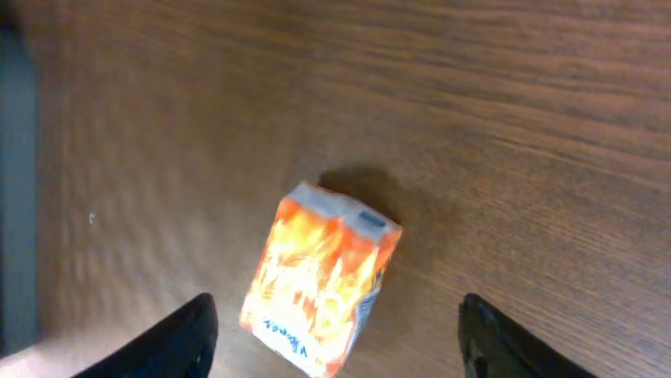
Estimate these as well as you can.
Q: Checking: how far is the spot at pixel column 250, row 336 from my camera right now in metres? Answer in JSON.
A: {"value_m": 0.206}
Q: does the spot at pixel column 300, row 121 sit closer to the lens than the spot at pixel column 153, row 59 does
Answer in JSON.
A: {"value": true}
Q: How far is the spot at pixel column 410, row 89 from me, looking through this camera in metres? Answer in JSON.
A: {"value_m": 0.143}
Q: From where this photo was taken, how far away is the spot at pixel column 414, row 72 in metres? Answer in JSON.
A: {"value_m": 0.141}
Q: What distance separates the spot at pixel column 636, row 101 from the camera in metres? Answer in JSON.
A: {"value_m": 0.108}
